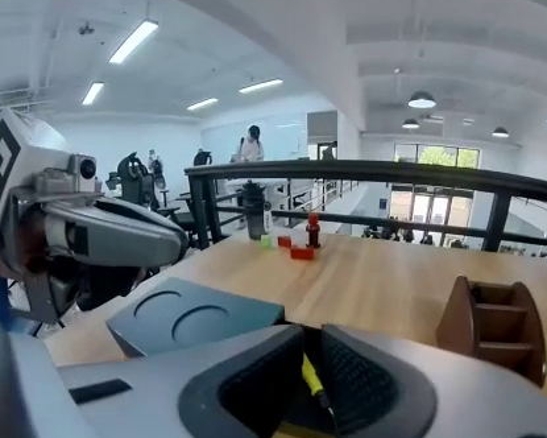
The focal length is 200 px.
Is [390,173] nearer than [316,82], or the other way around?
[390,173]

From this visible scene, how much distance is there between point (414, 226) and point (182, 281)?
79.0 cm

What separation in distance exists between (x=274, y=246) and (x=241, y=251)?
10.8 centimetres

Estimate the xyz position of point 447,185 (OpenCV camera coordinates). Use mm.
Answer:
(606, -128, 532)

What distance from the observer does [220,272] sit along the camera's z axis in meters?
0.52

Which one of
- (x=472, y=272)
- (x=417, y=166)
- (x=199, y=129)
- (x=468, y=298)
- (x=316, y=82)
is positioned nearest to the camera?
(x=468, y=298)

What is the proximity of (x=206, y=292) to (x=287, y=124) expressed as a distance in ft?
19.02

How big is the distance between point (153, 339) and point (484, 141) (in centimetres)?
829.8

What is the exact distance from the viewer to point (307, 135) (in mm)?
5241

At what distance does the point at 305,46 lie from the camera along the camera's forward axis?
2.03m

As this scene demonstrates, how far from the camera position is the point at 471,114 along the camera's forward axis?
3.81 metres

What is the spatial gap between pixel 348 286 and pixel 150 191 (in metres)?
3.30

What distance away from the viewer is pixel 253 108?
575.9 cm

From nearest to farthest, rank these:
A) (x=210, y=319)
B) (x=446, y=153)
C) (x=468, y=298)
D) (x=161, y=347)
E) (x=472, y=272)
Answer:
(x=468, y=298) < (x=161, y=347) < (x=210, y=319) < (x=472, y=272) < (x=446, y=153)

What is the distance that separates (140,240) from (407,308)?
417 millimetres

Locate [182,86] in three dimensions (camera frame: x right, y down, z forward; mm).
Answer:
(-2954, -4073, 5478)

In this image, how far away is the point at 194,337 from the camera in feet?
0.76

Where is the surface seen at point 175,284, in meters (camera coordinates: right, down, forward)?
(-0.181, 0.116, 0.345)

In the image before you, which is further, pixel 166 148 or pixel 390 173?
pixel 166 148

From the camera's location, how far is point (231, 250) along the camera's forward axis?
2.140 ft

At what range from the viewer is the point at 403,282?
37.4 centimetres

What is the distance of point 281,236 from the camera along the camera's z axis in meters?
0.65

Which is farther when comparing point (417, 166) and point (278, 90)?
point (278, 90)
